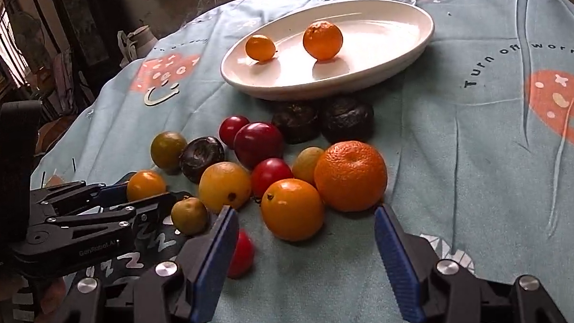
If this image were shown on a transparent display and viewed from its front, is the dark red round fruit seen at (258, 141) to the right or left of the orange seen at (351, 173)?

left

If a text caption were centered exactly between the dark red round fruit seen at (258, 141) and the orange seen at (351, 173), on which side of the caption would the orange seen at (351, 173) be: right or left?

right

